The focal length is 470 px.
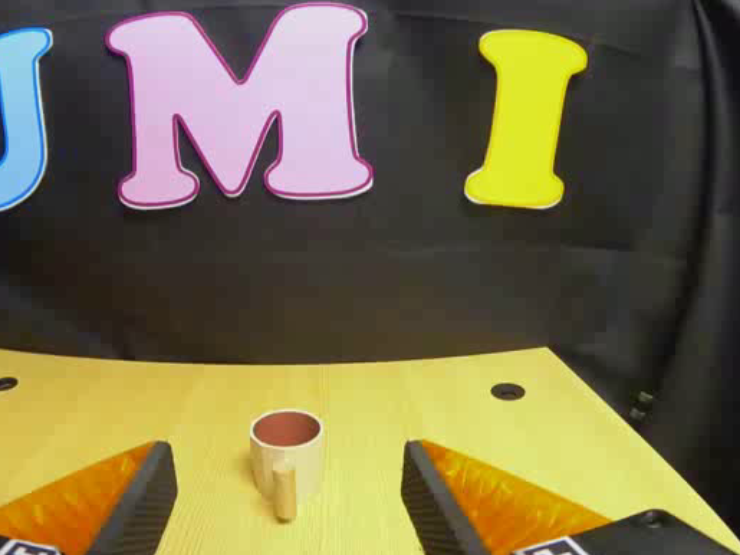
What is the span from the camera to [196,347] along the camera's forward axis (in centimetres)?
74.9

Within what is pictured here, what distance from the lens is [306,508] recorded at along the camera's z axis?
0.439 metres

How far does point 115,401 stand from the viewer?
2.096 feet

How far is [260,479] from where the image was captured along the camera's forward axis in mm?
448

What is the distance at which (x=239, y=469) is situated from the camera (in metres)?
0.503

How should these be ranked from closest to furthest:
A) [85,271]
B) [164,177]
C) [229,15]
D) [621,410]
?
[229,15], [164,177], [85,271], [621,410]

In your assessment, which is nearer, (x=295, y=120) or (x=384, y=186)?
(x=295, y=120)

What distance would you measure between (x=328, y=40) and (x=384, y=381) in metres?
0.579

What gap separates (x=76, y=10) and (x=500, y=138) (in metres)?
0.659

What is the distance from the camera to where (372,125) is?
60.4 centimetres

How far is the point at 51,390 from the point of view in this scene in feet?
2.141

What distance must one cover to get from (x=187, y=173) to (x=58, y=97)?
0.244 metres

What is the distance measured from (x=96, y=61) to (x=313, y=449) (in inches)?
24.79

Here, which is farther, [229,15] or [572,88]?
[572,88]

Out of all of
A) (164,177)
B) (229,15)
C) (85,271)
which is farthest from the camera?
(85,271)

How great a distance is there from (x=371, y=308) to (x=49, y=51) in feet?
2.213

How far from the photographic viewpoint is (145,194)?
1.936ft

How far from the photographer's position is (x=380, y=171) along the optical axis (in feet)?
2.082

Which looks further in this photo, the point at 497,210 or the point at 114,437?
the point at 497,210

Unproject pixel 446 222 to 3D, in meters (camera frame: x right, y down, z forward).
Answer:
(0.115, -0.091, 0.681)

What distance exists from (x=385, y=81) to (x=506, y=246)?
1.109 feet

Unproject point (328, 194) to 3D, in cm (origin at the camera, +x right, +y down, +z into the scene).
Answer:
(-5.7, -13.1, 63.7)

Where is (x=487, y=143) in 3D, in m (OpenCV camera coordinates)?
(0.178, -0.216, 0.637)
